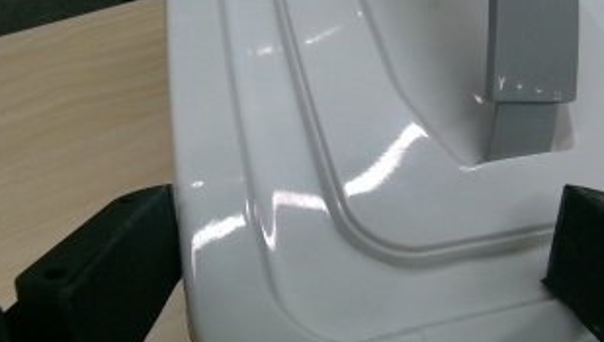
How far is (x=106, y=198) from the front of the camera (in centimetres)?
25.1

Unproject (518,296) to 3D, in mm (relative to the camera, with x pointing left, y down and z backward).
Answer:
(-49, 28, -92)

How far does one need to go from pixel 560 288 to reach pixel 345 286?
0.047 metres

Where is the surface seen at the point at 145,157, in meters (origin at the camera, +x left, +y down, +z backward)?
(0.095, -0.008, -0.265)

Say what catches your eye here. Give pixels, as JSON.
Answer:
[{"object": "white bin lid", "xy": [323, 174]}]

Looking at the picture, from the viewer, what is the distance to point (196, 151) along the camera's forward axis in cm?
10.5

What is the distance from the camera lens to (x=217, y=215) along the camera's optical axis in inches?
3.78

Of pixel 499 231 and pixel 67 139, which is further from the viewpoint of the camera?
pixel 67 139

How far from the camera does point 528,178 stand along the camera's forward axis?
0.112m

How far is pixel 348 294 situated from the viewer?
0.312 feet

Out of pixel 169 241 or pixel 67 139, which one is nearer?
pixel 169 241

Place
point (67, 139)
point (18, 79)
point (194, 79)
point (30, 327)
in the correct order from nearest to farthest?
1. point (30, 327)
2. point (194, 79)
3. point (67, 139)
4. point (18, 79)

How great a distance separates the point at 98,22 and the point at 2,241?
0.176m

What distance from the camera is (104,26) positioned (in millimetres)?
327

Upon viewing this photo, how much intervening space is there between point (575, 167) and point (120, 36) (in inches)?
12.22

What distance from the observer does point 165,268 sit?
9.0 cm

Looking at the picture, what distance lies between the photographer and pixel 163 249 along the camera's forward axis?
0.090m

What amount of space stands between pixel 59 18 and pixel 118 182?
1.281 m
